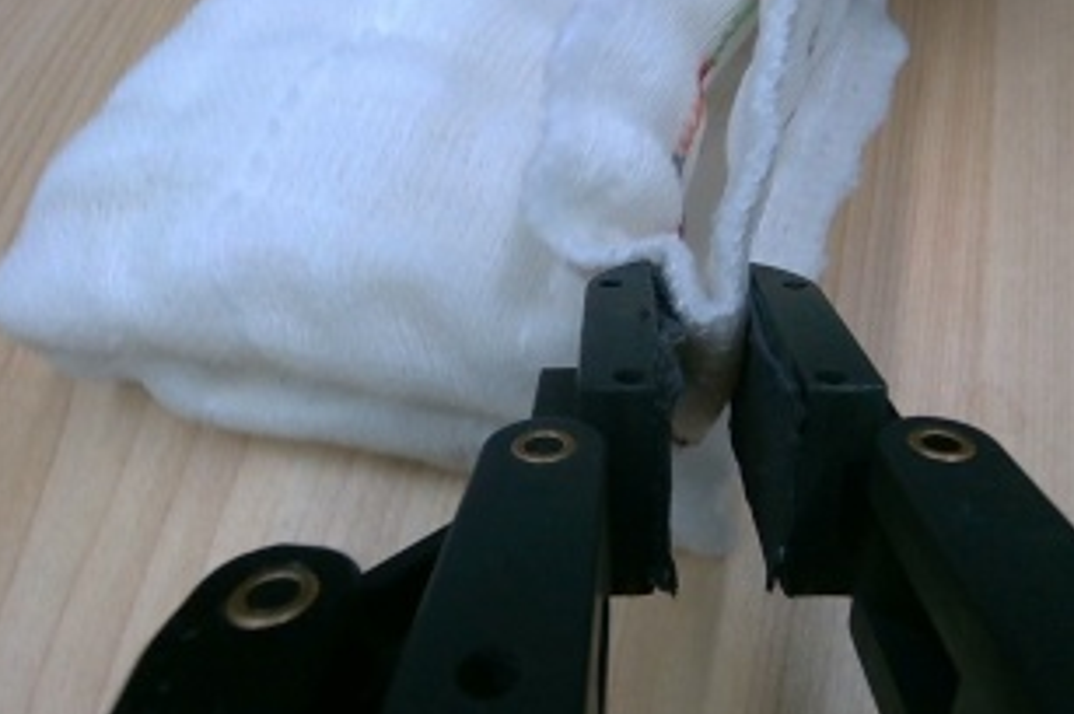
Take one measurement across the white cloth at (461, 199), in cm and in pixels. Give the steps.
True size ~ 13.4 cm
Opposite edges: (36, 199), (841, 199)
Size in the image = 841 - 36 = 805 px
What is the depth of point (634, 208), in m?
0.099
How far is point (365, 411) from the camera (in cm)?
11.6
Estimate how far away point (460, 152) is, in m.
0.107
